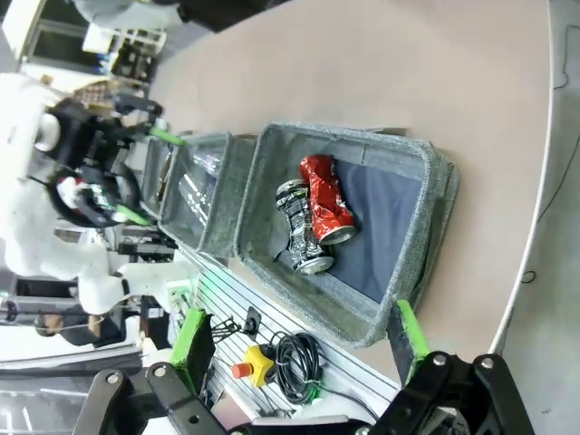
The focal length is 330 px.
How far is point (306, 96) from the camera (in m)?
0.541
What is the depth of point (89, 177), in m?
0.337
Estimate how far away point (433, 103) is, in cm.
36.3
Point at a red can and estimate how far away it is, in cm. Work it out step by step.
Position in the image: (326, 198)
Opposite edges: (319, 155), (337, 243)
Apparent size = sqrt((337 - 319)^2 + (243 - 155)^2) = 90 px
Physical size ≈ 12.7 cm
Distance from the camera = focal length * physical size / apparent size = 330 * 12.7 / 90 = 46.6 cm
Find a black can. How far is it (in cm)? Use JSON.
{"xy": [300, 227], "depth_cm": 47.3}
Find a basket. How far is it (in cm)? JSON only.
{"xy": [272, 186], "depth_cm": 53.1}
